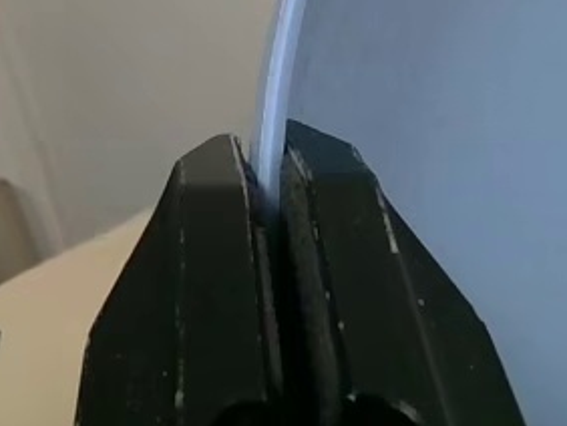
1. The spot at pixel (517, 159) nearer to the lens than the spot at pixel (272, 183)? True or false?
false
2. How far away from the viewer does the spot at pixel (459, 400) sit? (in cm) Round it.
7
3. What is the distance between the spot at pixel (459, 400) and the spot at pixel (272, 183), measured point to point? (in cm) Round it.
3
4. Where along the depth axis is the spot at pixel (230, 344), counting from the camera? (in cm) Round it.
6
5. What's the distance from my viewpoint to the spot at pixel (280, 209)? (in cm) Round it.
8
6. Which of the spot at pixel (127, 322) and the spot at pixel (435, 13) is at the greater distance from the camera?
spot at pixel (435, 13)
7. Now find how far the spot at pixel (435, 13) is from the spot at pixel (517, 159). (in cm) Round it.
3
